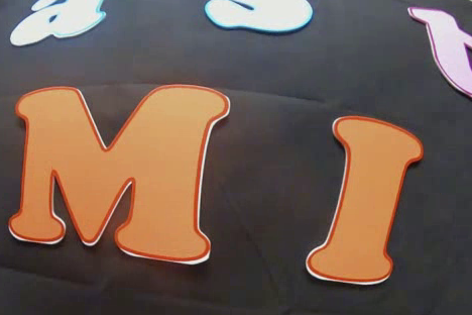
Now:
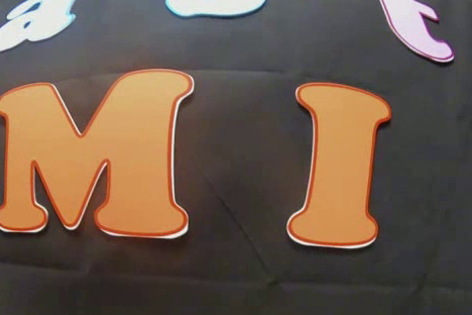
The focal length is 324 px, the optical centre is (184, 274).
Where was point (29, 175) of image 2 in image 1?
[48, 184]
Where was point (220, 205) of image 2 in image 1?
[243, 235]
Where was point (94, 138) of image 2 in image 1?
[120, 154]
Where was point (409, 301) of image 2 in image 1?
out of view
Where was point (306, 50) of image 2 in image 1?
[347, 79]
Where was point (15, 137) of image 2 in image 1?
[35, 143]
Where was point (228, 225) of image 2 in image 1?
[249, 254]
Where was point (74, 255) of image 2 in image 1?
[89, 270]
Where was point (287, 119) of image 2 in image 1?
[321, 152]
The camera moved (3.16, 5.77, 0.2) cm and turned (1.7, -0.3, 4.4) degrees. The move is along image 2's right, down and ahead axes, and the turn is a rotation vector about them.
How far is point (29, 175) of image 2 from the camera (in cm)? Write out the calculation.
Same point in image 1: (48, 184)
Lens distortion: too large to triangulate
Estimated depth: about 47.9 cm
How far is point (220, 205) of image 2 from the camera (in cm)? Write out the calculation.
Same point in image 1: (243, 235)
Lens distortion: too large to triangulate
Estimated depth: about 47.6 cm
